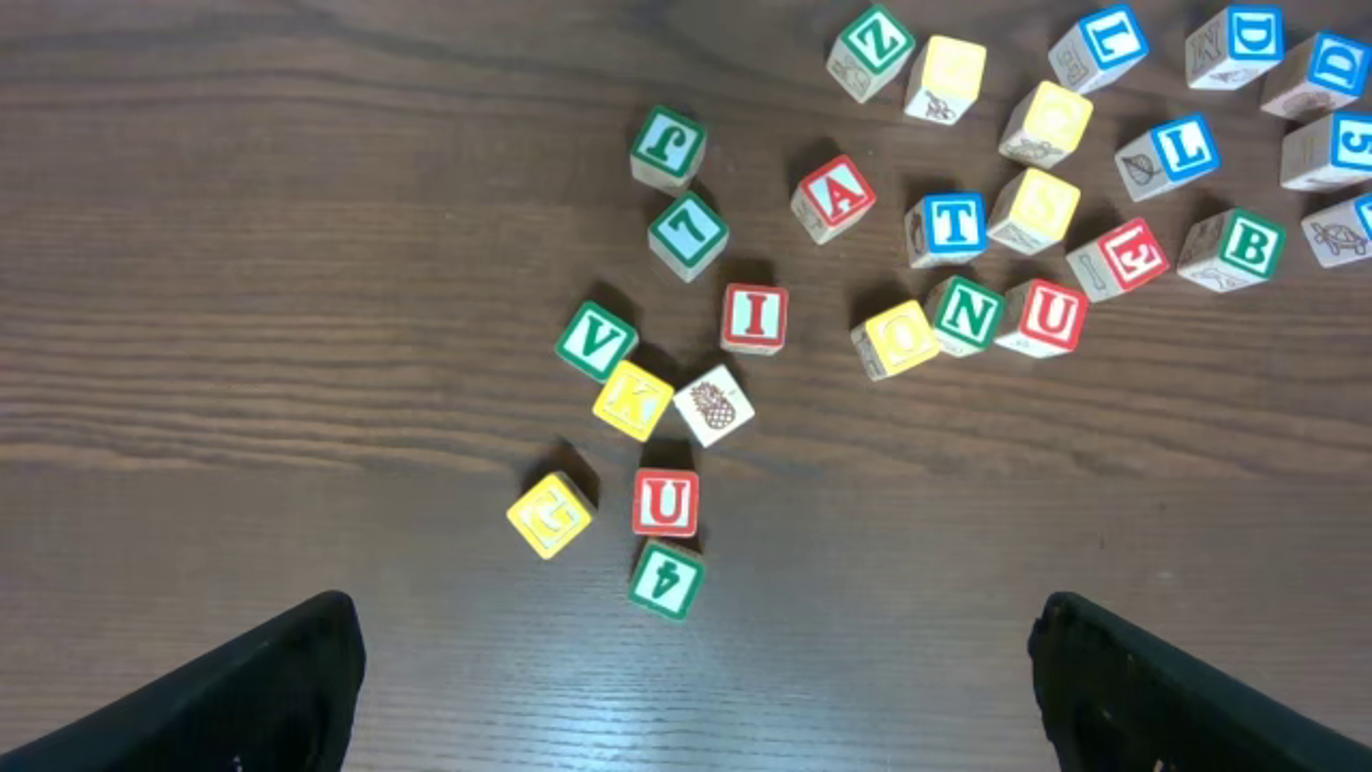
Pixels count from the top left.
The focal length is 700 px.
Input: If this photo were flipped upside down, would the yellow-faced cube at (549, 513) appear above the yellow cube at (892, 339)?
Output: Yes
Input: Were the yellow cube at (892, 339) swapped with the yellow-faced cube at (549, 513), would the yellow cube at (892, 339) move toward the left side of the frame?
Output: Yes
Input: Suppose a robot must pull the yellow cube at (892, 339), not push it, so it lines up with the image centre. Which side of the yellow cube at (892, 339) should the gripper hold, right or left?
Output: Left
